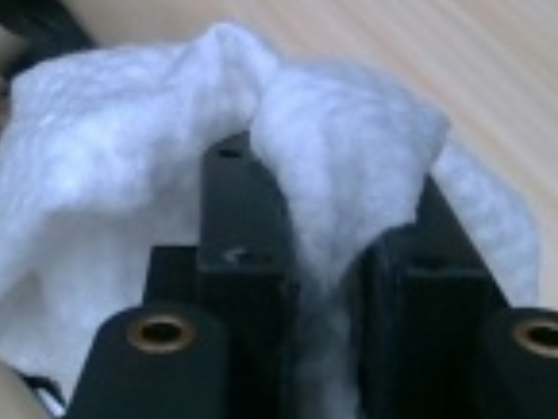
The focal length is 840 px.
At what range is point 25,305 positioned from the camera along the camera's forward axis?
9.2cm

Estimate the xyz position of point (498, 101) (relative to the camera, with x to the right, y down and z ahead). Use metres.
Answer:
(0.057, -0.028, 0.221)

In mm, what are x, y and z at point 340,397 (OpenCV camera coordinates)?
(6, 18, 82)

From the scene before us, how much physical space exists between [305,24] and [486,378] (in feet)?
0.58

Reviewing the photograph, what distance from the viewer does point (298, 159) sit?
0.08 meters

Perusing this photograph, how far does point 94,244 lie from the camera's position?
8.4cm

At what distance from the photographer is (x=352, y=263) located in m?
0.08

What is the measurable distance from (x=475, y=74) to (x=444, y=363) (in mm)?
165

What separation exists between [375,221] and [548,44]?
0.17m

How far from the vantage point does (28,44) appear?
0.15 meters

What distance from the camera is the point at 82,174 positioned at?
76mm

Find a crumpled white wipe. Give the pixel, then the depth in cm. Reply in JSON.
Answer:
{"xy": [178, 155], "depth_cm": 8.0}

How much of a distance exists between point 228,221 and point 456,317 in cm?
2.0

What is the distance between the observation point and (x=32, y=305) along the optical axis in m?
0.09

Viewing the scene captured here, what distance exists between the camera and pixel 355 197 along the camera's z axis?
7.6 cm
